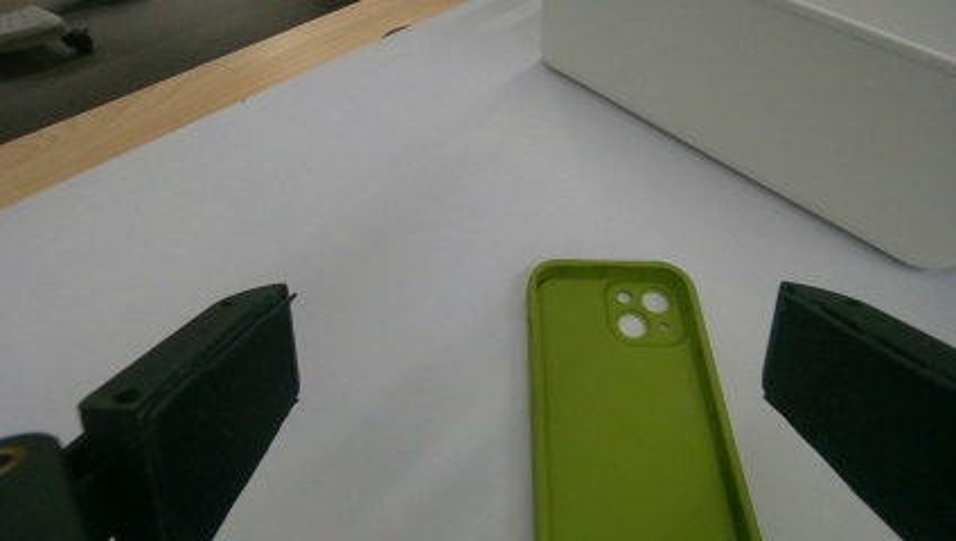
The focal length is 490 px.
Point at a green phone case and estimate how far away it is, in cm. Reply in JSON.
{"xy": [630, 406], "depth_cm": 19.7}
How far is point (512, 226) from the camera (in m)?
0.256
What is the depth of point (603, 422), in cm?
19.3
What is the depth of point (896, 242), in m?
0.232
